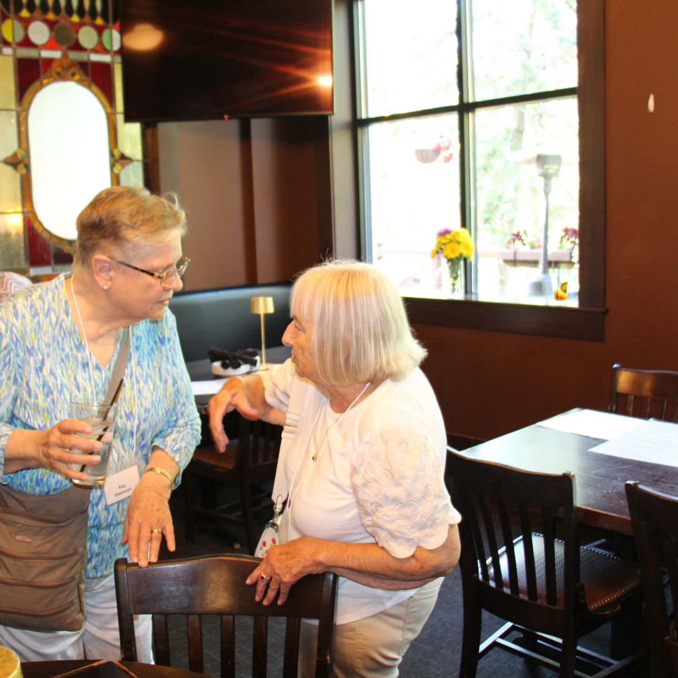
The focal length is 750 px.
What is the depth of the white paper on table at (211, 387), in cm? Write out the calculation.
Edge pixels: (190, 383), (228, 379)
True size ≈ 19.8 cm
Apparent size = √((228 - 190)² + (383 - 379)²) = 38 px
Distance = focal length · true size / apparent size = 750 · 19.8 / 38 = 390.8 cm
